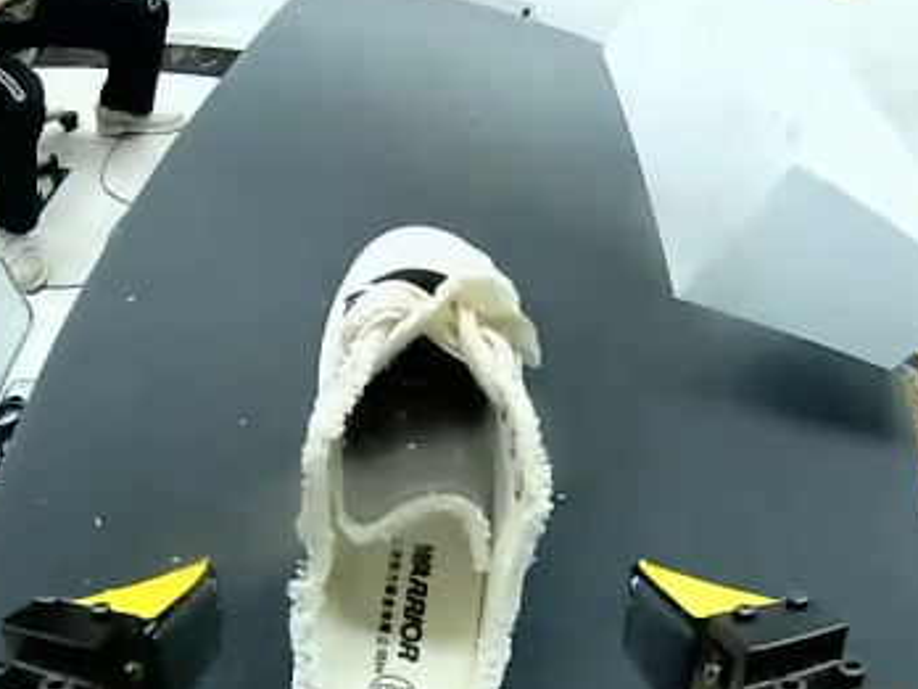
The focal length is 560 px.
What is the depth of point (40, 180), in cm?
116.6
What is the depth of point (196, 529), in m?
0.23
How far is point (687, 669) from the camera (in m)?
0.07
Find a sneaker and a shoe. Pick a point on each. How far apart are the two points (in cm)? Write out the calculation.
Sneaker: at (32, 260), depth ≈ 105.2 cm
Shoe: at (423, 510), depth ≈ 17.5 cm
Gap across the image ≈ 99.6 cm
Depth gap = 105.2 - 17.5 = 87.7 cm
Straight-line distance = √(gap across the image² + depth gap²) = √(99.6² + 87.7²) = 132.7 cm
